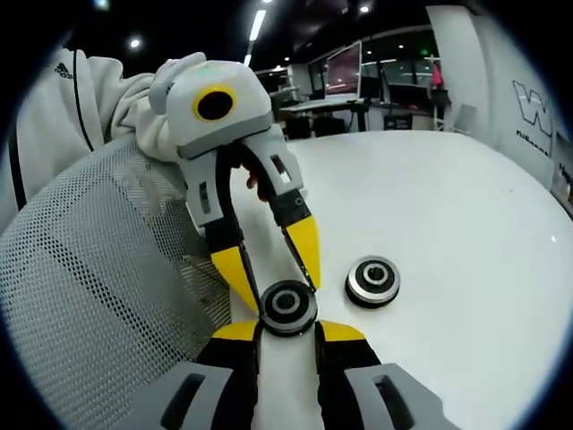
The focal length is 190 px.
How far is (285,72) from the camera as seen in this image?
11.623ft

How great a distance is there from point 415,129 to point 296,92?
9.279 ft

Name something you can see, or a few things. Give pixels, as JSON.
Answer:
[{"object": "sleeve", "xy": [76, 65]}]

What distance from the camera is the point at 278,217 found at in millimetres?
124

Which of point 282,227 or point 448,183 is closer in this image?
point 282,227

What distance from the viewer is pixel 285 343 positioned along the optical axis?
0.12 meters

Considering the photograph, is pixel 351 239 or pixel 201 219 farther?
pixel 351 239

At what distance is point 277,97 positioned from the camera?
10.087ft

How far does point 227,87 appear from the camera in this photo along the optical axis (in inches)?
3.51

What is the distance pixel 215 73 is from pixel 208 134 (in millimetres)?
46

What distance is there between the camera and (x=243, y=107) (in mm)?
106

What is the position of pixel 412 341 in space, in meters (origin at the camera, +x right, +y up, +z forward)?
(0.089, -0.082, 0.097)

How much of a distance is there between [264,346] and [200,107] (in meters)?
0.17

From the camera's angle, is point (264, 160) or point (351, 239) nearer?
point (264, 160)

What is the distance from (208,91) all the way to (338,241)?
6.85 inches

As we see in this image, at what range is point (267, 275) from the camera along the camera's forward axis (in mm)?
171

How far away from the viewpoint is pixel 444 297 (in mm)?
113

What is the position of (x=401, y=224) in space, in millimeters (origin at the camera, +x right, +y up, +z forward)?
(130, 5, 191)
